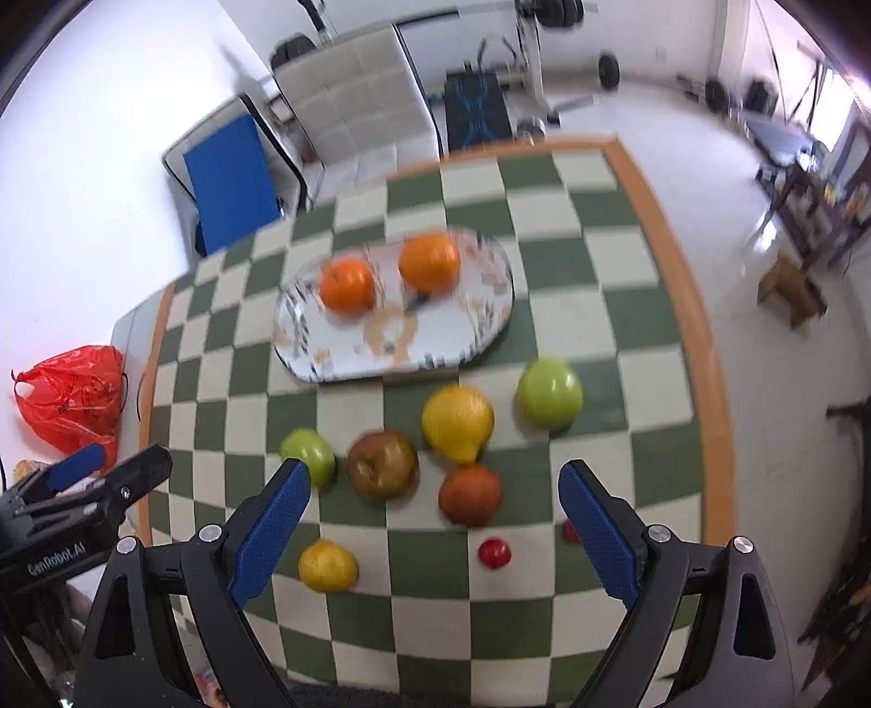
Q1. Imagine sliding the brownish apple near (383, 464) to where the small yellow fruit near (327, 566) is: how far left/right, up/down and forward/back does it go, by the camera's axes? (in centimetres) Use signs: + is right and up and forward.
A1. [-5.6, -10.3, -0.7]

Q2. Direction in the image for moving the reddish fruit near (470, 495) to the oval patterned plate near (462, 332)? Answer up or down.
A2. up

Q3. To bring the reddish fruit near (470, 495) to the small yellow fruit near (327, 566), is the motion to the right or to the left in the image?
A3. left

Q4. Considering only the image's vertical axis, to reach the large lemon near (458, 420), which way does the small yellow fruit near (327, 566) need to move?
A4. up

Q5. Moving the small yellow fruit near (327, 566) toward the oval patterned plate near (462, 332): is that a move to the left or to the right in this view?
A5. right

Q6. From the camera's view, to reach the large lemon near (458, 420), which way must the small yellow fruit near (327, 566) travel horizontally?
A6. right

